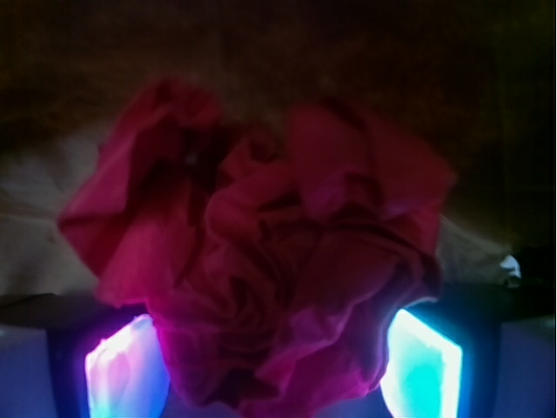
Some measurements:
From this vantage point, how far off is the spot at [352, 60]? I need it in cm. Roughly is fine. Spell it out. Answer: Seven centimetres.
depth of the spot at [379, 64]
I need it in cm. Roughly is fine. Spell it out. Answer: Seven centimetres.
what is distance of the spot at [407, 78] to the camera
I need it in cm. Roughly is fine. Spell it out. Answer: Seven centimetres.
